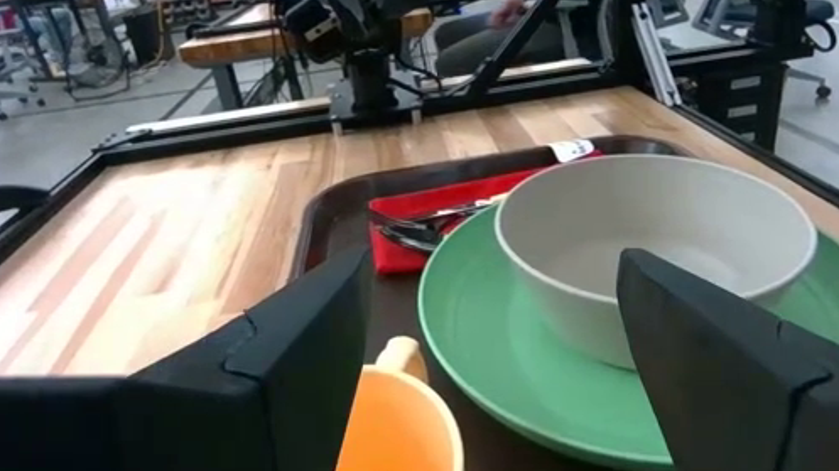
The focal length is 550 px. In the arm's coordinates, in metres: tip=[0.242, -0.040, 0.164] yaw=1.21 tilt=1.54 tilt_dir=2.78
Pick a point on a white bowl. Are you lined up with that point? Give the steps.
White bowl: pixel (674, 205)
Spot straight below the gripper: below the picture
Error right in the picture ≈ 0.127 m
Error up in the picture ≈ 0.249 m
Picture right, in the arm's axes = (cos(yaw), sin(yaw)) = (cos(1.21), sin(1.21)) = (0.353, 0.936)
Picture up, in the arm's axes = (-sin(yaw), cos(yaw)) = (-0.936, 0.353)
Move = error right × picture right + error up × picture up = 0.127 × (0.353, 0.936) + 0.249 × (-0.936, 0.353) = (-0.188, 0.207) m
Target = tip + move = (0.242, -0.040) + (-0.188, 0.207) = (0.054, 0.167) m
Length of the move = √((-0.188)² + 0.207²) = 0.280 m
Lined up (within 0.02 m)? 0.280 ≥ 0.02, so no
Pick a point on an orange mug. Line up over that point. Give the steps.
Orange mug: pixel (404, 439)
Spot straight below the gripper: below the picture
Error right in the picture ≈ -0.043 m
Error up in the picture ≈ 0.061 m
Picture right, in the arm's axes = (cos(yaw), sin(yaw)) = (cos(1.21), sin(1.21)) = (0.353, 0.936)
Picture up, in the arm's axes = (-sin(yaw), cos(yaw)) = (-0.936, 0.353)
Move = error right × picture right + error up × picture up = -0.043 × (0.353, 0.936) + 0.061 × (-0.936, 0.353) = (-0.072, -0.019) m
Target = tip + move = (0.242, -0.040) + (-0.072, -0.019) = (0.170, -0.059) m
Length of the move = √((-0.072)² + (-0.019)²) = 0.074 m
Already lined up (within 0.02 m)? 0.074 ≥ 0.02, so no
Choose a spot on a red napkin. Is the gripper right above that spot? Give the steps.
Red napkin: pixel (400, 260)
Spot straight below the gripper: below the picture
Error right in the picture ≈ -0.071 m
Error up in the picture ≈ 0.269 m
Picture right, in the arm's axes = (cos(yaw), sin(yaw)) = (cos(1.21), sin(1.21)) = (0.353, 0.936)
Picture up, in the arm's axes = (-sin(yaw), cos(yaw)) = (-0.936, 0.353)
Move = error right × picture right + error up × picture up = -0.071 × (0.353, 0.936) + 0.269 × (-0.936, 0.353) = (-0.277, 0.029) m
Target = tip + move = (0.242, -0.040) + (-0.277, 0.029) = (-0.035, -0.011) m
Length of the move = √((-0.277)² + 0.029²) = 0.279 m
Lined up (within 0.02 m)? 0.279 ≥ 0.02, so no
